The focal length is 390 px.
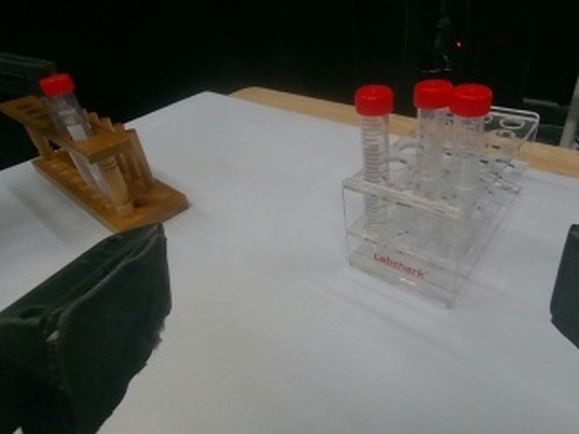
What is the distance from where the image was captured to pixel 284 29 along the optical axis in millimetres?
1623

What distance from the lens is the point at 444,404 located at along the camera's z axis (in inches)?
7.73

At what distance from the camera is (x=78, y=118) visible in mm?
331

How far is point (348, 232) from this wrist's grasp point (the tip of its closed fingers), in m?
0.162

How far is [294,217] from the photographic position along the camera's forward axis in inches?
13.73

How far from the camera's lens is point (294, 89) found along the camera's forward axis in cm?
175.2

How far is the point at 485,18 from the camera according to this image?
1.726 m

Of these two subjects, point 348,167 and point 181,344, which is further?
point 348,167

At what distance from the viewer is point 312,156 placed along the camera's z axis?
440mm

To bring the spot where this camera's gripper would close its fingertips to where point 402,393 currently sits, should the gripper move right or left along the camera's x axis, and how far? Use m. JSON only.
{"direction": "right", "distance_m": 0.043}

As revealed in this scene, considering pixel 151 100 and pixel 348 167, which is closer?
pixel 348 167

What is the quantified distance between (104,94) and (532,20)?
55.70 inches

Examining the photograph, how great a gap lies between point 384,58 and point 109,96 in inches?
38.36

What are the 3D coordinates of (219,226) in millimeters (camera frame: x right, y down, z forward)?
(-61, 9, 355)

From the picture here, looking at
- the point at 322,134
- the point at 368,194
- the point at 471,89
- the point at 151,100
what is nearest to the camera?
the point at 471,89

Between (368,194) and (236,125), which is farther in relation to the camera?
(236,125)

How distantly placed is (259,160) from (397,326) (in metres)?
0.267

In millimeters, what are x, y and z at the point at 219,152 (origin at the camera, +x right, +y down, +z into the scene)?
(-83, -77, 481)

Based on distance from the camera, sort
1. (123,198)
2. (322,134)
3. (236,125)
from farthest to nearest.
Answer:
(236,125) > (322,134) > (123,198)

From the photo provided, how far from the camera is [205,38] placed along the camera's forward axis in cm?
137.9

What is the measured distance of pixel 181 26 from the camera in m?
1.291

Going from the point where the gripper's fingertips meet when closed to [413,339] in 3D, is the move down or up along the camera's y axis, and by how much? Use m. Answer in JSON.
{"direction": "down", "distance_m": 0.067}

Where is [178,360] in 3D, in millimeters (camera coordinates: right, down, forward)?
(-67, 88, 246)

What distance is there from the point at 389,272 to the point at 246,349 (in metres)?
0.106

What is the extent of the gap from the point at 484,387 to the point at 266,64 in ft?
5.367

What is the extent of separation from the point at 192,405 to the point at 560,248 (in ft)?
0.875

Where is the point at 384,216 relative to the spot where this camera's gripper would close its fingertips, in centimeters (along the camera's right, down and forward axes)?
(4.2, -0.7, 13.3)
